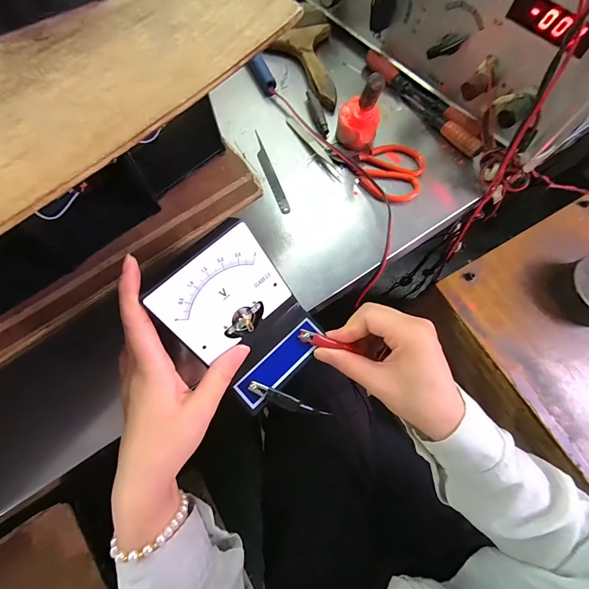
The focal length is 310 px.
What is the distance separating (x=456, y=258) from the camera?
112.1 centimetres

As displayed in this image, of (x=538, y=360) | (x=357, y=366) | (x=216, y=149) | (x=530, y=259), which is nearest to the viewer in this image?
(x=357, y=366)

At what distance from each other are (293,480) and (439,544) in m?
0.190

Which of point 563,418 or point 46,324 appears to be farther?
point 563,418

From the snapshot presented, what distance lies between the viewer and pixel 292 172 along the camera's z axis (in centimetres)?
36.6

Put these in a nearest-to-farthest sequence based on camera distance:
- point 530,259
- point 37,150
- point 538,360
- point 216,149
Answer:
point 37,150 → point 216,149 → point 538,360 → point 530,259

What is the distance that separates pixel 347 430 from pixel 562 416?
268 mm

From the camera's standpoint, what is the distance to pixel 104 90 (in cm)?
20.2

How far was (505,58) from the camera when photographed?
1.052 ft

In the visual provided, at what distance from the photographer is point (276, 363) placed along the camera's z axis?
275 mm

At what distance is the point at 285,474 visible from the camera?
43.0 cm

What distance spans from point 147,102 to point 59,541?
1.679 feet

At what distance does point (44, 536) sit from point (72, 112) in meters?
0.487

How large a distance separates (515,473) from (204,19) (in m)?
0.417

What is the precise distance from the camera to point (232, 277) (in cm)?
24.4

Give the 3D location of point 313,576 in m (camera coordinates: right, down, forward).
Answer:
(0.023, 0.345, 0.382)

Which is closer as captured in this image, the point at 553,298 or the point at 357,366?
the point at 357,366

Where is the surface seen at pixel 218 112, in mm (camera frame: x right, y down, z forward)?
(-96, -232, 396)

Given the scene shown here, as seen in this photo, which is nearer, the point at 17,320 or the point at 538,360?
the point at 17,320

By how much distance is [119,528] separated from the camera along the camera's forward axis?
0.680 feet

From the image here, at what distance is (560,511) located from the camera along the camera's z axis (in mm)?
254

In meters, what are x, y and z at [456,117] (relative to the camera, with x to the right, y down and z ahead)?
(0.195, -0.213, 0.375)

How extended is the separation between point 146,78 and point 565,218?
0.591 metres
